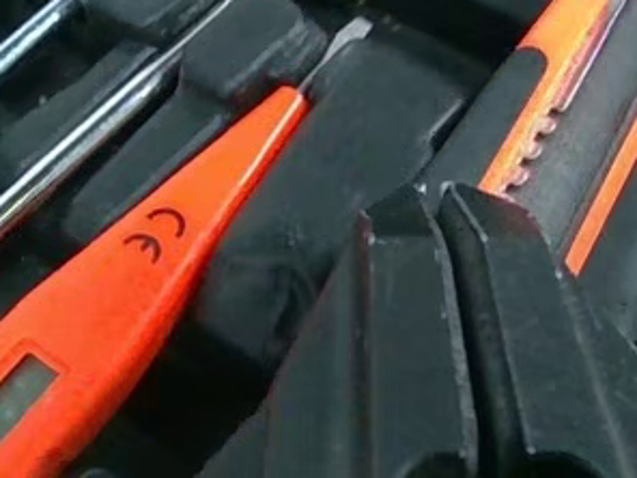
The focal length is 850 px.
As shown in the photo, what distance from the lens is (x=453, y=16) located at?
0.461 feet

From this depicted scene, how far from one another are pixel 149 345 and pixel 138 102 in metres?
0.042

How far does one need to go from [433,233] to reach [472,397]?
0.021 meters

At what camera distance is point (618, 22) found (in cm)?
12.3

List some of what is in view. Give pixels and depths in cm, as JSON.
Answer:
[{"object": "orange-and-black utility knife", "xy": [625, 85], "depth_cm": 11.8}, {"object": "orange tester screwdriver", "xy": [3, 448], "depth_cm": 9.7}]

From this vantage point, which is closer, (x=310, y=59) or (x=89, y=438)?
(x=89, y=438)

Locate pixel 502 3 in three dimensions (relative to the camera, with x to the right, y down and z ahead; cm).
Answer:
(3.0, -3.9, 13.5)

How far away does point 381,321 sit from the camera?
0.215ft

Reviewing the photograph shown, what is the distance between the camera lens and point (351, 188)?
0.376 feet

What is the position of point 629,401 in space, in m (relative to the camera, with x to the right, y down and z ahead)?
(0.023, 0.012, 0.062)

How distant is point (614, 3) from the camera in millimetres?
125

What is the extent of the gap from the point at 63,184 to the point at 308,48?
42 millimetres

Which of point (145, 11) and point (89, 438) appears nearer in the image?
point (89, 438)

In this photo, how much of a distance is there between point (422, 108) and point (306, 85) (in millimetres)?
19

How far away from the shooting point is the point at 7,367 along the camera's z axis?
10.2cm

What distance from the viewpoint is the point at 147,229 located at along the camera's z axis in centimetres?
11.3

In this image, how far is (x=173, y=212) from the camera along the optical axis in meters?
0.115
